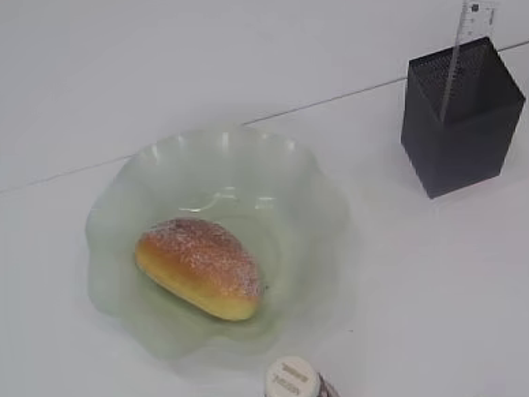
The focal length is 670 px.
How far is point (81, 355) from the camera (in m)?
0.573
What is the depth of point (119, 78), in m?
0.698
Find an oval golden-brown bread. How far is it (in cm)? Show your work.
Location: (197, 265)
Edge pixels: (148, 232), (261, 298)
Size in the image = sqrt((261 - 148)^2 + (298 - 232)^2) = 131 px
Physical size ≈ 10.8 cm
Distance = focal length * physical size / size in the image = 670 * 10.8 / 131 = 55.2 cm
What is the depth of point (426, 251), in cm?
60.0
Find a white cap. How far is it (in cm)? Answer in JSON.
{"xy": [293, 381], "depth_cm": 38.3}
